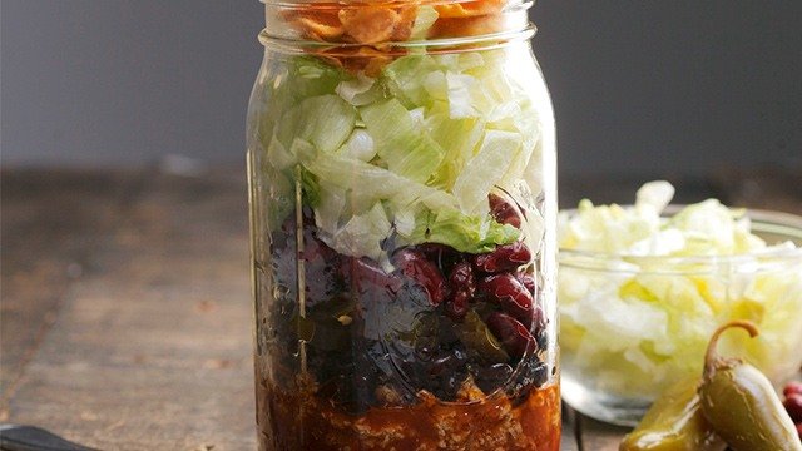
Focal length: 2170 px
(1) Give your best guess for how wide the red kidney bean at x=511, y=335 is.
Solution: approx. 0.009 m
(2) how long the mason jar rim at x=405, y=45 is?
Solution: approx. 0.083 m
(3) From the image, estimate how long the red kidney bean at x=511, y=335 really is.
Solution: approx. 0.018 m
